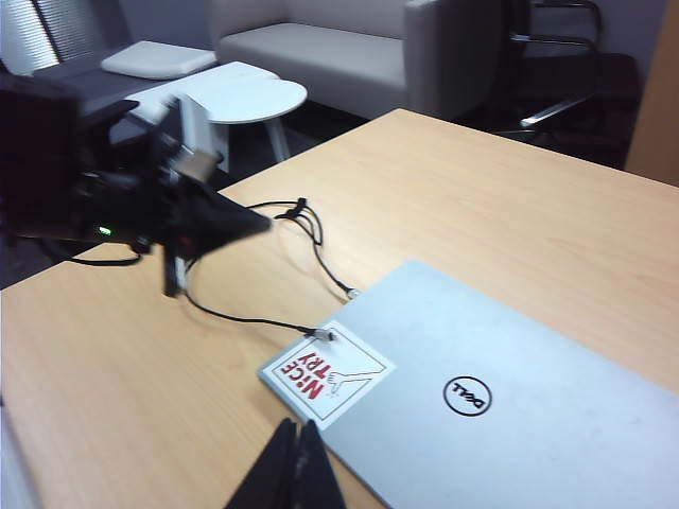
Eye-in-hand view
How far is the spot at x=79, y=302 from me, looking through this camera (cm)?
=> 59.8 cm
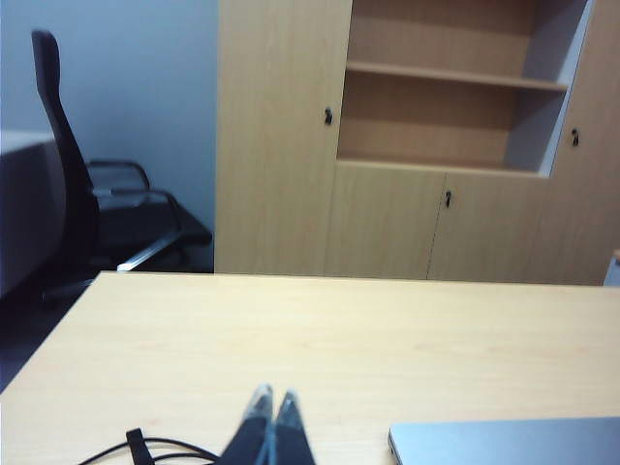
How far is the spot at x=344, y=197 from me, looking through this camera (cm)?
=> 195.8 cm
